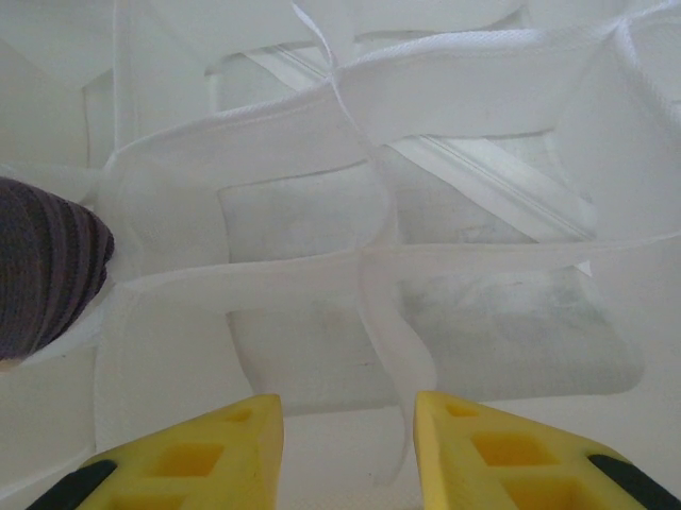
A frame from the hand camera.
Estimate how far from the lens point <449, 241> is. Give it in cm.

19.1 cm

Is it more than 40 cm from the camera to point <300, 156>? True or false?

False

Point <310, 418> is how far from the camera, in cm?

18.9 cm

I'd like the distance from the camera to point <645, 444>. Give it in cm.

16.4 cm

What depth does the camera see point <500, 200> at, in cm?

18.8 cm

